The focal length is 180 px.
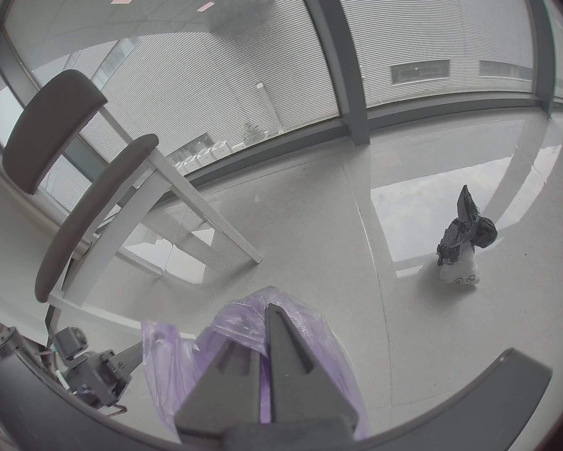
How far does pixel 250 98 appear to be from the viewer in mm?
648

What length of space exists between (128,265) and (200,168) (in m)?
0.725

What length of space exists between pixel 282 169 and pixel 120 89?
2.942 ft

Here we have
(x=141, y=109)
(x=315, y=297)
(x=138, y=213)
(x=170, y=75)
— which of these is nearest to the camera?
(x=138, y=213)

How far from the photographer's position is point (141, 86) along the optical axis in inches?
20.54

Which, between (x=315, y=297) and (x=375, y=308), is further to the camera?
(x=315, y=297)

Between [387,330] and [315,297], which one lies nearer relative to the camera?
[387,330]

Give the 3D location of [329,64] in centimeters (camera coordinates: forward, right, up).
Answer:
(51.1, 19.4, 58.6)

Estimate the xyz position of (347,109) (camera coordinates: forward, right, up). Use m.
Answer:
(0.574, 0.254, 0.419)

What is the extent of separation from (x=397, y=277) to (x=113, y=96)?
134.3cm

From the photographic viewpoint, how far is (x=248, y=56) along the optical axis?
1.648 feet

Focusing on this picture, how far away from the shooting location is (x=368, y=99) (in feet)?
2.051

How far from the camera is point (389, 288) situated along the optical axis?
38.0 cm

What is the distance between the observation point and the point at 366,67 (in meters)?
0.515

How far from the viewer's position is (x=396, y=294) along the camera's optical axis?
0.368 m

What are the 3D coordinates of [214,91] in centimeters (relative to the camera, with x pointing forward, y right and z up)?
(60.6, -27.4, 56.6)

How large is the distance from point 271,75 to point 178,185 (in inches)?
24.06

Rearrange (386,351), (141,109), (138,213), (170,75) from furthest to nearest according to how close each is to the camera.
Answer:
(141,109)
(170,75)
(386,351)
(138,213)

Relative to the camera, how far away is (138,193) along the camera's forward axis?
24.1cm

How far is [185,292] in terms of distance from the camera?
58.4cm

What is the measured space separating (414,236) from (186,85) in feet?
3.221

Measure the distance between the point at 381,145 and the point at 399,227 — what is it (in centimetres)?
35.8

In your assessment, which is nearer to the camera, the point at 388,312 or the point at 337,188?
the point at 388,312
